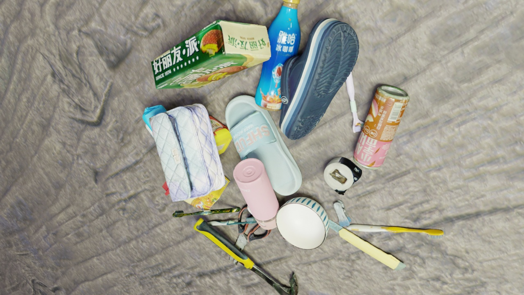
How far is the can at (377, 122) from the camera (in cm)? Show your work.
Edge pixels: (396, 87), (364, 167)
Actual size parallel to the image plane ≈ 15.6 cm
Size in the image = √((396 − 364)² + (167 − 87)²) = 86 px
Focal length ≈ 380 px
Distance from the camera = focal length × actual size / size in the image = 380 × 15.6 / 86 = 68.9 cm
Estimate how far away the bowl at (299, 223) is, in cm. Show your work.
Edge pixels: (276, 223), (328, 223)
Actual size parallel to the image plane ≈ 11.5 cm
Size in the image = 328 − 276 = 52 px
Distance from the camera = focal length × actual size / size in the image = 380 × 11.5 / 52 = 84.0 cm
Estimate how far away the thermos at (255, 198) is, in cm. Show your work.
Edge pixels: (244, 159), (272, 229)
Actual size parallel to the image plane ≈ 16.4 cm
Size in the image = √((272 − 244)² + (229 − 159)²) = 75 px
Distance from the camera = focal length × actual size / size in the image = 380 × 16.4 / 75 = 83.1 cm
